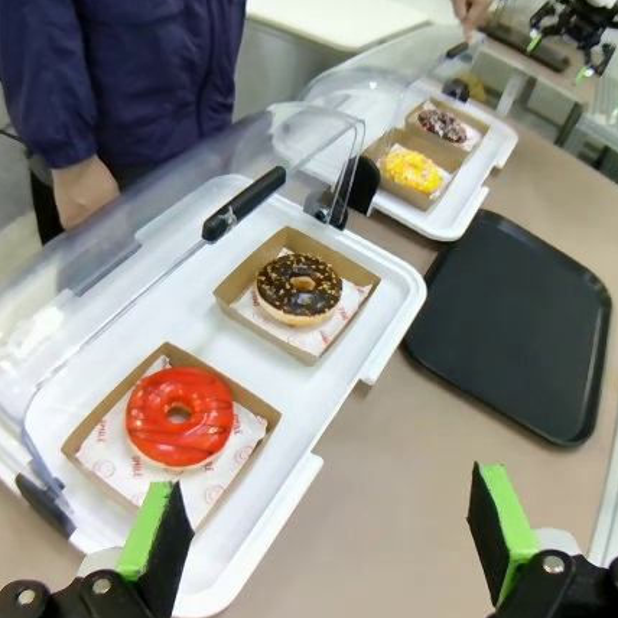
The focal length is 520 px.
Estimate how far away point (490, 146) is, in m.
0.903
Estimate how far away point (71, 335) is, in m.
0.323
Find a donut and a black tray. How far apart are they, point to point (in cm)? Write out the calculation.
Donut: pixel (181, 407), depth ≈ 44.3 cm
Black tray: pixel (511, 321), depth ≈ 63.5 cm
Difference across the image ≈ 38.3 cm
Depth difference = 63.5 - 44.3 = 19.2 cm
Straight-line distance = sqrt(difference across the image^2 + depth difference^2) = sqrt(38.3^2 + 19.2^2) = 42.8 cm
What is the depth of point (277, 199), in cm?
64.0
